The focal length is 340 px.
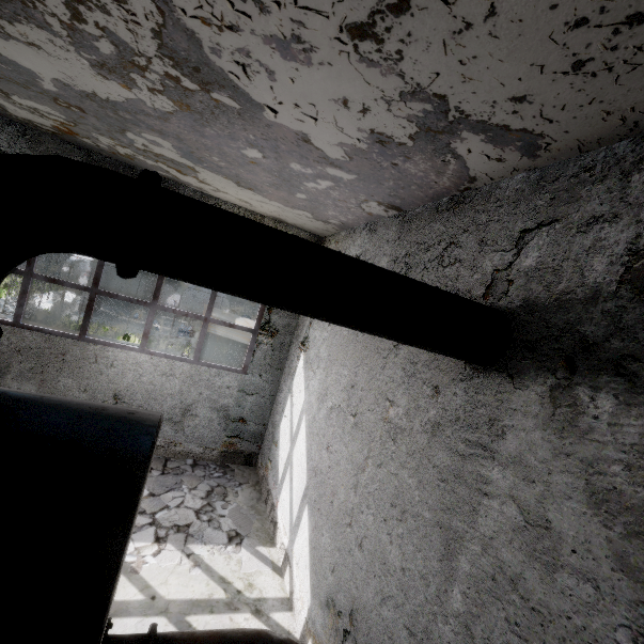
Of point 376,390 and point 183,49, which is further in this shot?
point 376,390

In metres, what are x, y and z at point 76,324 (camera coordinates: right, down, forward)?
(-14.33, 0.14, 19.87)

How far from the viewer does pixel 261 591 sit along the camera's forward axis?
5833mm

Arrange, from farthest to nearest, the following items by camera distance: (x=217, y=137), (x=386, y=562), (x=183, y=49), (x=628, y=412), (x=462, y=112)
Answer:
(x=217, y=137) > (x=386, y=562) > (x=183, y=49) > (x=462, y=112) > (x=628, y=412)

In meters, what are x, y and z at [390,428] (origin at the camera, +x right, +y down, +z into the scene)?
(0.90, 1.41, 4.49)

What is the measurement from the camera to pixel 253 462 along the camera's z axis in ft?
32.4

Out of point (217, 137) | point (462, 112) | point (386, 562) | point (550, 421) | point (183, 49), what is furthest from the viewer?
point (217, 137)

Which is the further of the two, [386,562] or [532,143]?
[386,562]

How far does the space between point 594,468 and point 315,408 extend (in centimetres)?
511

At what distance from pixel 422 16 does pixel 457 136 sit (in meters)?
1.29

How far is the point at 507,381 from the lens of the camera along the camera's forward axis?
121 inches

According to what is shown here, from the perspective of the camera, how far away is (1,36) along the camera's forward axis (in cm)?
394

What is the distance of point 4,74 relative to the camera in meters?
4.95

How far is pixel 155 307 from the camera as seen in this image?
337 inches

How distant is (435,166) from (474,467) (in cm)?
324

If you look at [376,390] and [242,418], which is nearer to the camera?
[376,390]

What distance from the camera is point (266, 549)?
6.83 m

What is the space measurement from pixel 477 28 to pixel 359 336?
4.39 m

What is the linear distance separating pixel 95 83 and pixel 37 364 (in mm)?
6487

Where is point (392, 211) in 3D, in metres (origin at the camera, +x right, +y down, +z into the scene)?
(1.21, -1.89, 5.91)

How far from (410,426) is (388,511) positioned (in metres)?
1.05

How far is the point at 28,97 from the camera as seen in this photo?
5.61 meters

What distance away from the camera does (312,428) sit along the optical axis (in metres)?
6.84
